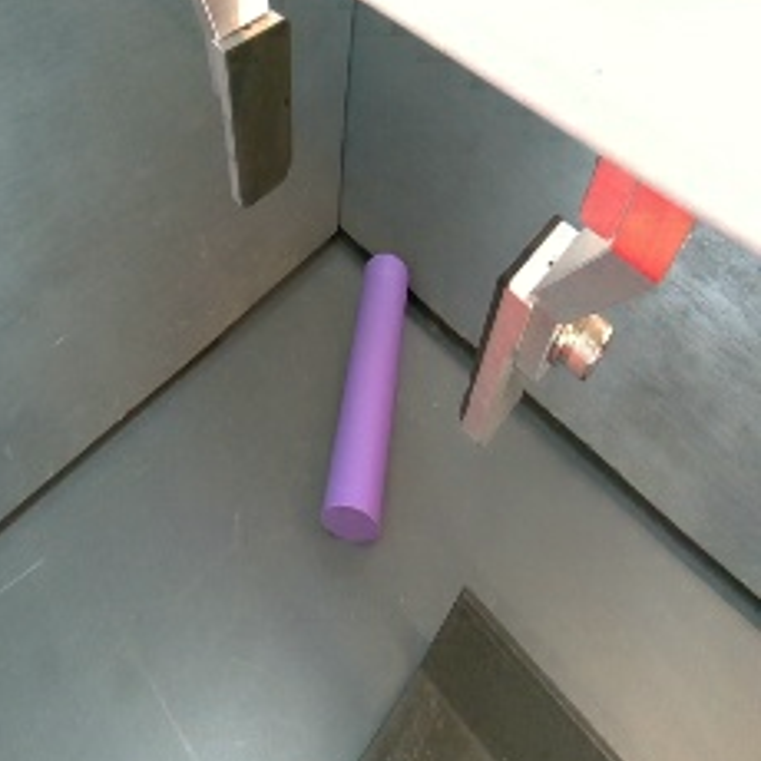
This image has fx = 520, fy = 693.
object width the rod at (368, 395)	30 mm
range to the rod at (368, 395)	309 mm
